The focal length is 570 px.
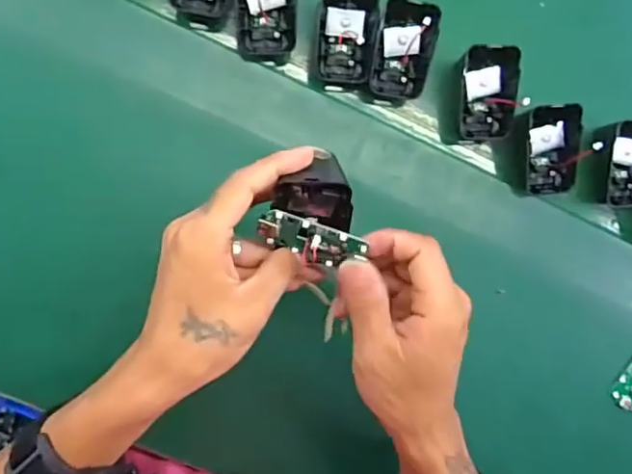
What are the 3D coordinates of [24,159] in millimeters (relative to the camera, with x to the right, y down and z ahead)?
(-248, -66, 482)

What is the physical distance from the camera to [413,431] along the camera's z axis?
33.0 cm

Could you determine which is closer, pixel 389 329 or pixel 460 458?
pixel 389 329

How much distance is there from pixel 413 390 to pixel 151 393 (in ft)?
0.468

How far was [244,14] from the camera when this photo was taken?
16.57 inches

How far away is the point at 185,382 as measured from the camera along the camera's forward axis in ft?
0.994

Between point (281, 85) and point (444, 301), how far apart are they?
0.210m

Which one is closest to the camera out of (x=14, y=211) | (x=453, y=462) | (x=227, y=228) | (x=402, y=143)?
(x=227, y=228)

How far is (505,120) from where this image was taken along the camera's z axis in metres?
0.449

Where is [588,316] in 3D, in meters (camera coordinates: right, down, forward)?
(0.227, 0.066, 0.481)

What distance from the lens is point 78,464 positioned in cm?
31.7

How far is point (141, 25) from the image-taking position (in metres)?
0.437

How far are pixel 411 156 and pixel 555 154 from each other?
120mm

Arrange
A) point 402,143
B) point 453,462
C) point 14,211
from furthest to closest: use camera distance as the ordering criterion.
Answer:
point 14,211
point 402,143
point 453,462

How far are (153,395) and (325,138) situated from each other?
0.759 ft

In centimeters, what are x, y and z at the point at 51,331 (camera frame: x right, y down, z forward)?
(-22.9, 8.2, 49.1)

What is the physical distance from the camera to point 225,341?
0.995 feet

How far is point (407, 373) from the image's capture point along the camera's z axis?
1.032 ft

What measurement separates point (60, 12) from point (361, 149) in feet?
0.848

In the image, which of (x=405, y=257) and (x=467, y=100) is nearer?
(x=405, y=257)

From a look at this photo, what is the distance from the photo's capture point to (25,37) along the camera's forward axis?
17.85 inches

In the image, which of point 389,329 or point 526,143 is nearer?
point 389,329

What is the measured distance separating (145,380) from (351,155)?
0.764 feet
